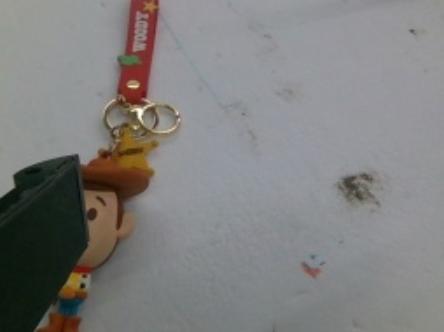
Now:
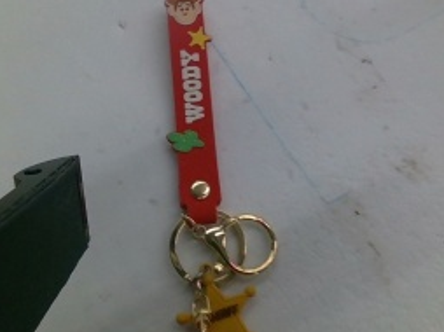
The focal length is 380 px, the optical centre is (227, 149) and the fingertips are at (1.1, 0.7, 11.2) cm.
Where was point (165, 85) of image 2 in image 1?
[123, 32]
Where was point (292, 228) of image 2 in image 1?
[195, 117]
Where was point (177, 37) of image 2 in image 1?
[135, 4]
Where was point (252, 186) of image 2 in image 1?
[171, 92]
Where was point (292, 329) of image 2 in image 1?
[182, 171]
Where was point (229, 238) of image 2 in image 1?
[147, 114]
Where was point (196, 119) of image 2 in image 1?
[139, 50]
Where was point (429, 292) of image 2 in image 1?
[288, 163]
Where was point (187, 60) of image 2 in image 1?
[140, 17]
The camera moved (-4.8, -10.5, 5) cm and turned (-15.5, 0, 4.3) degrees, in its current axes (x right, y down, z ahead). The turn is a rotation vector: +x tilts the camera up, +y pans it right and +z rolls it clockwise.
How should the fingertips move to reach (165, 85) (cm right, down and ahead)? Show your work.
Match in image 1: (123, 32)
Lens distortion: small
Without the rotation = (123, 32) rotated by (15.5, 0, -4.3) degrees = (96, -84)
Parallax in y = -84 - 85 = -169 px
Pixels from centre = -84 - 149 = -233 px
Depth = (focal length * move down - pixels from centre * move ahead) / parallax = (380 * (-10.5) - (-233) * 5) / (-169) = (-3990 - (-1165)) / (-169) = -2825 / (-169) = 16.7 cm
Right of the camera = (x - centre x) * depth / focal length = (165 - 227) * 16.7 / 380 = -2.7 cm
Down from the camera = (y - centre y) * depth / focal length = (85 - 149) * 16.7 / 380 = -2.8 cm
From the fingertips = (right, down, depth) - fingertips = (-2.7, -2.8, 16.7) - (1.1, 0.7, 11.2) = (-3.8, -3.5, 5.5) cm
Between the fingers? no
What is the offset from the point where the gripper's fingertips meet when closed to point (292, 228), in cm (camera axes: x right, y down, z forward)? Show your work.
Match in image 1: (195, 117)
Lens distortion: small
Without the rotation = (195, 117) rotated by (15.5, 0, -4.3) degrees = (187, 11)
Parallax in y = 11 - 228 = -217 px
Pixels from centre = 11 - 149 = -138 px
Depth = (focal length * move down - pixels from centre * move ahead) / parallax = (380 * (-10.5) - (-138) * 5) / (-217) = (-3990 - (-690)) / (-217) = -3300 / (-217) = 15.2 cm
Right of the camera = (x - centre x) * depth / focal length = (292 - 227) * 15.2 / 380 = 2.6 cm
Down from the camera = (y - centre y) * depth / focal length = (228 - 149) * 15.2 / 380 = 3.2 cm
From the fingertips = (right, down, depth) - fingertips = (2.6, 3.2, 15.2) - (1.1, 0.7, 11.2) = (1.5, 2.5, 4.0) cm
Between the fingers? no
